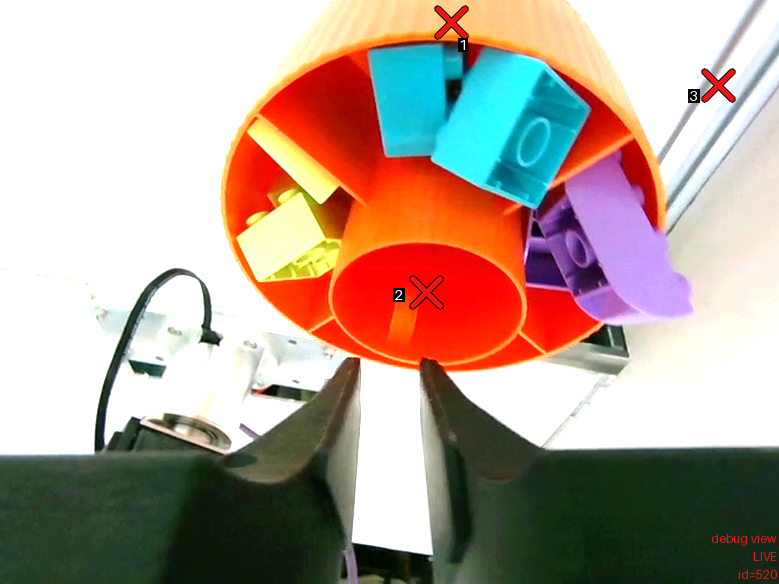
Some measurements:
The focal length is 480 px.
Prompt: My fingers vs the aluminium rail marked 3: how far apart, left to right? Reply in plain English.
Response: About 15.4 centimetres right.

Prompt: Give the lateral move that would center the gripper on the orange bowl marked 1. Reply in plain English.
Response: Should be 1.6 centimetres right.

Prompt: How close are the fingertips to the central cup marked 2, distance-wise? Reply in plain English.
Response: Something like 5.1 centimetres.

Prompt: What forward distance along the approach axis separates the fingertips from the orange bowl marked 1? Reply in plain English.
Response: Roughly 4.4 centimetres ahead of the tips.

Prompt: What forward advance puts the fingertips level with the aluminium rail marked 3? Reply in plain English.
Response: The aluminium rail marked 3 is 13.8 centimetres ahead.

